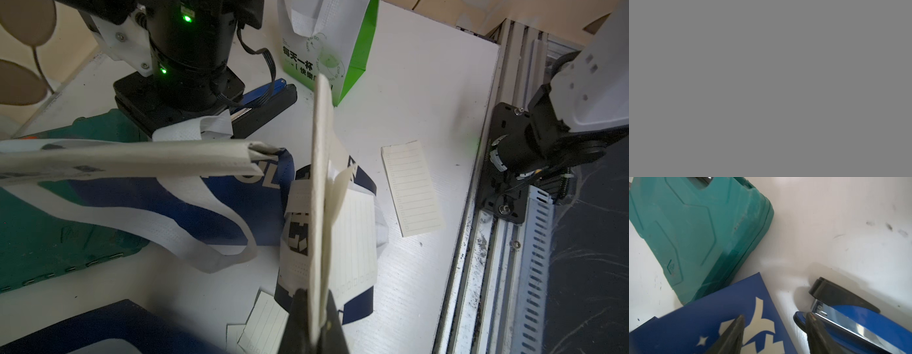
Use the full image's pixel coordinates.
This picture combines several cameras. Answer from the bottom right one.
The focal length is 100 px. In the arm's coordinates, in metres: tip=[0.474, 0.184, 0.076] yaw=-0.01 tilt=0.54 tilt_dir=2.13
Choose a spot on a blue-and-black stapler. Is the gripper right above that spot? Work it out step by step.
Blue-and-black stapler: at (851, 318)
Going straight down, the gripper lands at: (785, 298)
Offset right in the picture ≈ 0.075 m
Offset up in the picture ≈ -0.002 m
Picture right, in the arm's axes = (cos(yaw), sin(yaw)) = (cos(-0.01), sin(-0.01)) = (1.000, -0.010)
Picture up, in the arm's axes = (-sin(yaw), cos(yaw)) = (0.010, 1.000)
Move = offset right * picture right + offset up * picture up = 0.075 * (1.000, -0.010) + (-0.002) * (0.010, 1.000) = (0.075, -0.003) m
Goal = tip + move = (0.474, 0.184) + (0.075, -0.003) = (0.549, 0.181) m
Length of the move = sqrt(0.075^2 + (-0.003)^2) = 0.075 m
Lined up (within 0.02 m)? 0.075 >= 0.02, so no
